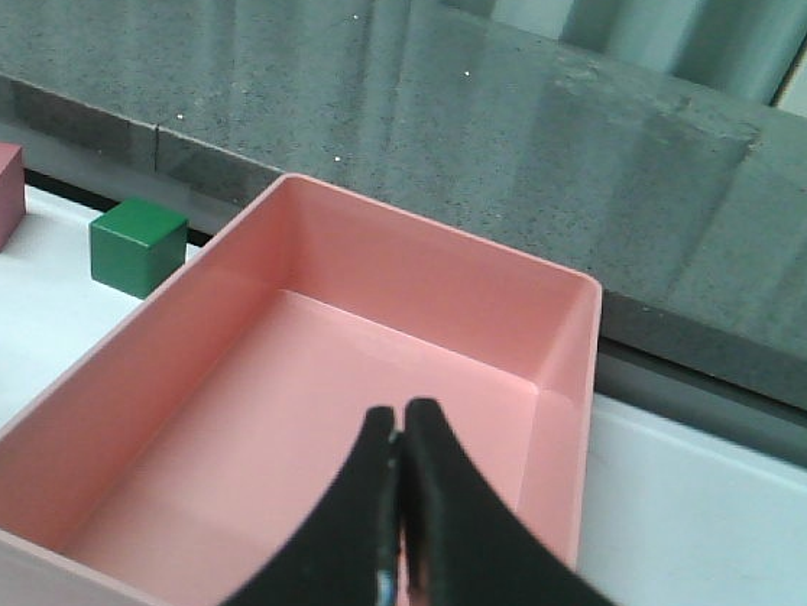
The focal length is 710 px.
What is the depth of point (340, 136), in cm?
60.7
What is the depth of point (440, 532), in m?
0.08
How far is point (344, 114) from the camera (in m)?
0.65
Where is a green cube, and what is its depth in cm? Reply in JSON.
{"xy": [139, 236], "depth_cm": 50.6}
